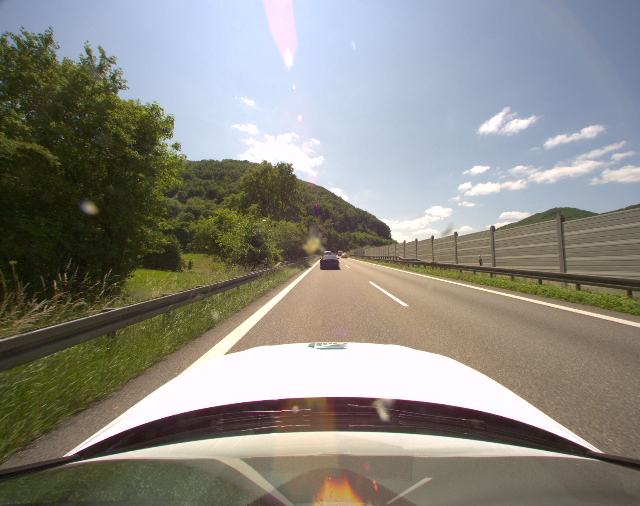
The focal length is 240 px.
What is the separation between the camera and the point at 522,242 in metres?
11.8

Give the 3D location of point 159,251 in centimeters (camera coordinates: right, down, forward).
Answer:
(-864, -1, 1253)

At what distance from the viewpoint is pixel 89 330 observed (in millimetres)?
3049

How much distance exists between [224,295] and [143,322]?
2.44 metres

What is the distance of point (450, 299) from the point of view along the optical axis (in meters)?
7.66

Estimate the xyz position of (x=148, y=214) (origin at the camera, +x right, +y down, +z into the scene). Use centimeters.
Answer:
(-797, -164, 1081)

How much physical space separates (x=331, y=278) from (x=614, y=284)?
10821 millimetres

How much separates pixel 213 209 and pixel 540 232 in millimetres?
21371

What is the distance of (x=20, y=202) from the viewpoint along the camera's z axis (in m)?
7.96

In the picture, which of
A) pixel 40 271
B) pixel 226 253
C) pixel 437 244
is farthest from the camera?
pixel 437 244

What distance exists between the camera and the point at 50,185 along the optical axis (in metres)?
6.99

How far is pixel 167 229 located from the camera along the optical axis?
13297 millimetres

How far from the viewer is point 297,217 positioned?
102 ft

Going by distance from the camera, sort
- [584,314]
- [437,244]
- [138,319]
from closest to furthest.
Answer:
[138,319] → [584,314] → [437,244]

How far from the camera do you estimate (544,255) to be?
34.8ft

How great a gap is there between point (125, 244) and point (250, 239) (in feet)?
20.4

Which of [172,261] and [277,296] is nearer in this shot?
[277,296]

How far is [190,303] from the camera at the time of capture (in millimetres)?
5307

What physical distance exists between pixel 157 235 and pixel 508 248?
774 inches

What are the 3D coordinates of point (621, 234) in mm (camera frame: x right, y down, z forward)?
(9666, -550, 7803)

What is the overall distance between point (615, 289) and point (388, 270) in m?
14.8

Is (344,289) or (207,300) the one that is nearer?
(207,300)

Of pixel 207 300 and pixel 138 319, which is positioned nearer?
pixel 138 319
